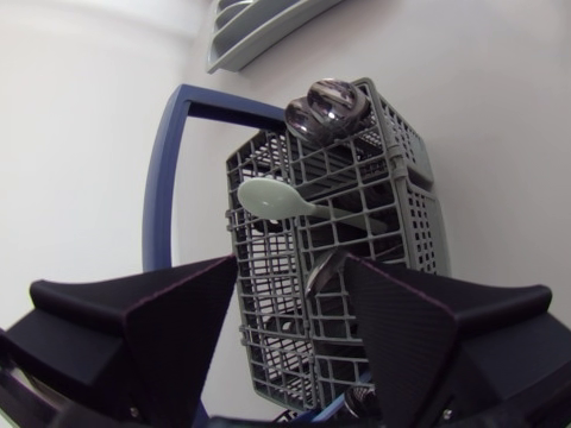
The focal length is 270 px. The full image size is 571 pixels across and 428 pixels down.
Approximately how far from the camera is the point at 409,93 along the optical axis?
23.6cm

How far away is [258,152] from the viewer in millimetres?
203

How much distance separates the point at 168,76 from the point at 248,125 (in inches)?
25.89

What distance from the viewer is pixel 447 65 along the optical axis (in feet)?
0.669

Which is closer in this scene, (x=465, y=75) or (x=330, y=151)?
(x=330, y=151)

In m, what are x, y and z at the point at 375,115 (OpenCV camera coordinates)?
(0.051, -0.055, 0.138)

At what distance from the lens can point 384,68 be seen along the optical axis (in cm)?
25.5

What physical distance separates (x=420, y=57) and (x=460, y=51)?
47 mm

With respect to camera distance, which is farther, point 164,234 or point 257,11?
point 257,11

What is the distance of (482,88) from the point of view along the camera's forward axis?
18.2 cm

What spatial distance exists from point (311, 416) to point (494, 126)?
27.4 cm

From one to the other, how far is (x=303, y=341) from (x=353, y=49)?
32.0 cm

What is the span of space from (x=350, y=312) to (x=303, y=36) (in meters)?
0.379

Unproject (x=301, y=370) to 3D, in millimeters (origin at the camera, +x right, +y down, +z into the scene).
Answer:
(11, 109, 165)

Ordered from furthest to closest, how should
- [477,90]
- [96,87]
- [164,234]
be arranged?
[96,87] → [477,90] → [164,234]

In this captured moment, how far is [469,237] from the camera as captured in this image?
0.196 metres

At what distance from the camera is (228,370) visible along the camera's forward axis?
0.432 metres

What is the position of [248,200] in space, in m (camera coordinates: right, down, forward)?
(-0.020, -0.007, 0.141)

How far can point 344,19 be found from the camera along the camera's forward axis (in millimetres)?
291

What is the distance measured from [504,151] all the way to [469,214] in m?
0.066

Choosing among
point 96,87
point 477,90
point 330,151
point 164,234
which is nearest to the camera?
point 164,234

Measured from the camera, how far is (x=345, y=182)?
0.507 feet
